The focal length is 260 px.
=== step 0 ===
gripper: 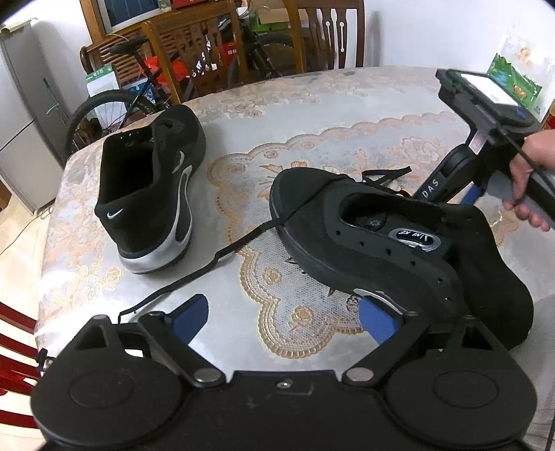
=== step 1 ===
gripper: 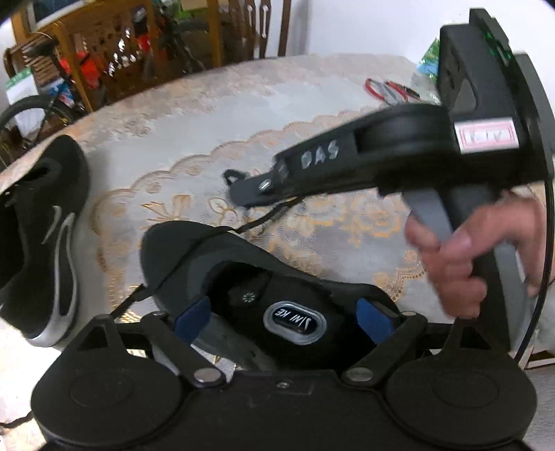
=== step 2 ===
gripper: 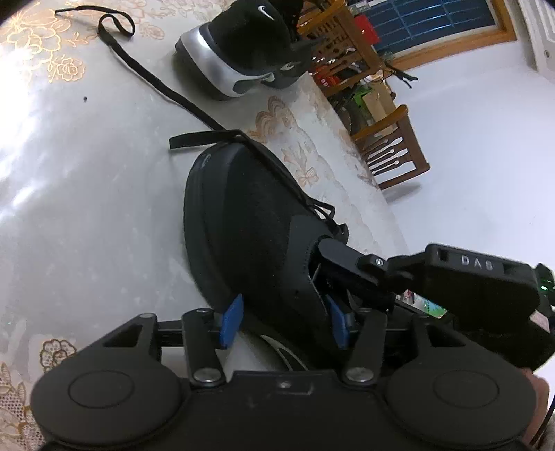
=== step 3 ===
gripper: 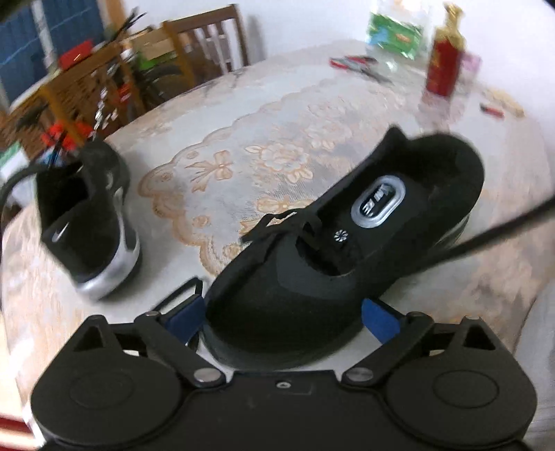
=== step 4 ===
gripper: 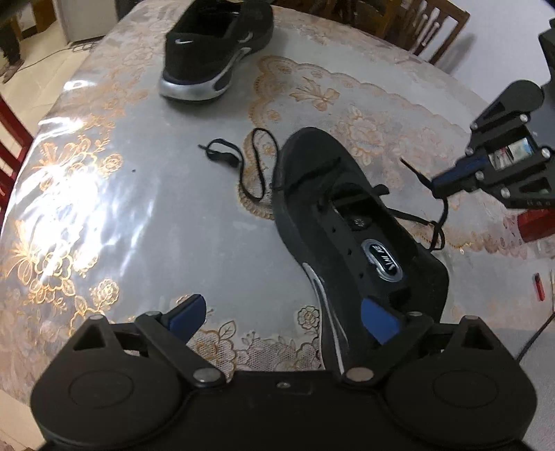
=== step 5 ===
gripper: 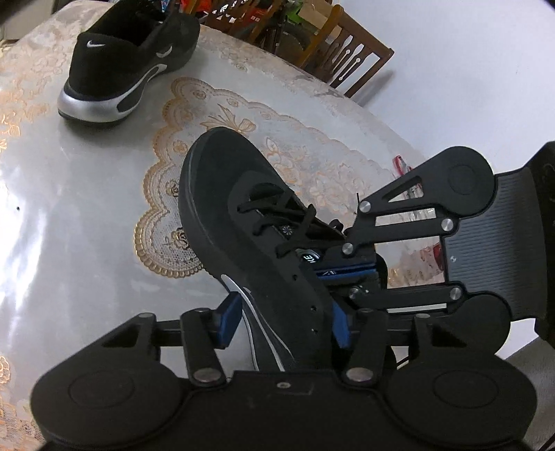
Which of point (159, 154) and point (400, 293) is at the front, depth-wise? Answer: That would be point (400, 293).
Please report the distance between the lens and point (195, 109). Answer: It's 29.3 centimetres away.
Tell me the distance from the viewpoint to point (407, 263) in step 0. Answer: Maybe 16.6 centimetres.
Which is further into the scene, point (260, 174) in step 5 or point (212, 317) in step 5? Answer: Probably point (260, 174) in step 5.
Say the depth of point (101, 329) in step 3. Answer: About 6.8 centimetres.
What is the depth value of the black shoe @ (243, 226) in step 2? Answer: I'd say 14.2 centimetres.
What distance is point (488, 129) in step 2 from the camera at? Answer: That's 113.5 centimetres.
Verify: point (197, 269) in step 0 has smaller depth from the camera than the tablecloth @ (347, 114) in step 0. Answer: yes
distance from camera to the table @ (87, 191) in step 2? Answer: Around 11.6 centimetres.
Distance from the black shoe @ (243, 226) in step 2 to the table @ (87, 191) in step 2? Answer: Roughly 9.8 centimetres.
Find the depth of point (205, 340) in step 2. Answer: Its depth is about 7.6 centimetres.
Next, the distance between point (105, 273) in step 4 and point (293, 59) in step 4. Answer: Close to 42.3 centimetres.
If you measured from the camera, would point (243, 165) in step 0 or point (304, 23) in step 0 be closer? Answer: Point (243, 165) in step 0 is closer to the camera.
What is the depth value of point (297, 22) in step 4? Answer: The depth is 41.3 centimetres.
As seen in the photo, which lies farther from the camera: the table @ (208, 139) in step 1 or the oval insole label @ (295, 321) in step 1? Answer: The table sits farther back.
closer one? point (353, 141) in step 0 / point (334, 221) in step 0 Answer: Should be point (334, 221) in step 0.
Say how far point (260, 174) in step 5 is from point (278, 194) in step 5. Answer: approx 2.4 centimetres
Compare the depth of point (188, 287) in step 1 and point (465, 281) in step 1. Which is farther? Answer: Point (188, 287) in step 1 is deeper.
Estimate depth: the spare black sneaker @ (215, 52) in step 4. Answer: Somewhere near 22.9 centimetres.
